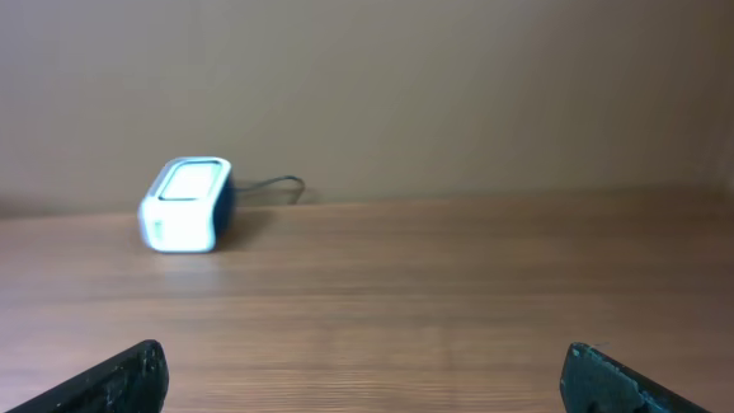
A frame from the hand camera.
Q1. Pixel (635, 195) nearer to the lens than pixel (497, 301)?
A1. No.

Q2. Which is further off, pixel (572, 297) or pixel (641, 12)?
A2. Pixel (641, 12) sits farther back.

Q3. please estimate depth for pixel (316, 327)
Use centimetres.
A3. Around 38.6 centimeters.

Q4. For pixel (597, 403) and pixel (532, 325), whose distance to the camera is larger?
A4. Pixel (532, 325).

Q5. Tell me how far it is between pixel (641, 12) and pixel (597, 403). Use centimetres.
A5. I'd say 62.3 centimeters.

